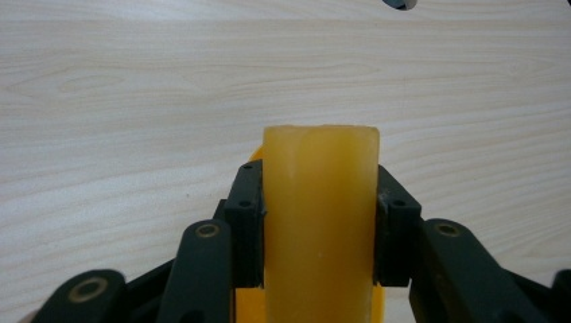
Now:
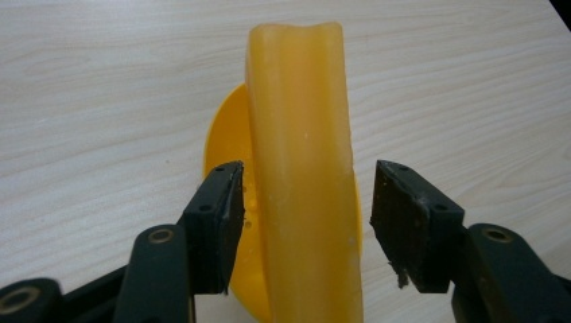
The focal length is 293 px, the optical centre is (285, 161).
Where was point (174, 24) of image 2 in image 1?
[211, 51]
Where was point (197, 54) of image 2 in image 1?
[230, 84]
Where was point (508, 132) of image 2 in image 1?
[542, 196]
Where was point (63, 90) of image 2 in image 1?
[93, 110]
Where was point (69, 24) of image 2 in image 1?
[108, 42]
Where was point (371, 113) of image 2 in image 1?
[400, 163]
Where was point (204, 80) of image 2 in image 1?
[234, 112]
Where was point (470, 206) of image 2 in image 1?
hidden
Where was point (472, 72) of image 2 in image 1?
[510, 127]
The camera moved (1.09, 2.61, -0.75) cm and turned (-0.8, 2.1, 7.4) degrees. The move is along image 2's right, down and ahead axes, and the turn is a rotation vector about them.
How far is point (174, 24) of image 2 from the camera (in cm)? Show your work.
Same point in image 1: (211, 51)
Lens distortion: small
Without the rotation = (211, 51) rotated by (0.8, -2.1, -7.4) degrees = (185, 56)
Disparity in y = 56 - 24 = 32 px
Pixels from centre = 56 - 161 = -105 px
Depth = (focal length * move down - pixels from centre * move ahead) / disparity = (293 * 2.61 - (-105) * (-0.75)) / 32 = (764.73 - 78.75) / 32 = 685.98 / 32 = 21.4 cm
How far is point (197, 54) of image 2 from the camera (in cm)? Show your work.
Same point in image 1: (230, 84)
Lens distortion: small
Without the rotation = (230, 84) rotated by (0.8, -2.1, -7.4) degrees = (209, 87)
Disparity in y = 87 - 54 = 33 px
Pixels from centre = 87 - 161 = -74 px
Depth = (focal length * move down - pixels from centre * move ahead) / disparity = (293 * 2.61 - (-74) * (-0.75)) / 33 = (764.73 - 55.5) / 33 = 709.23 / 33 = 21.5 cm
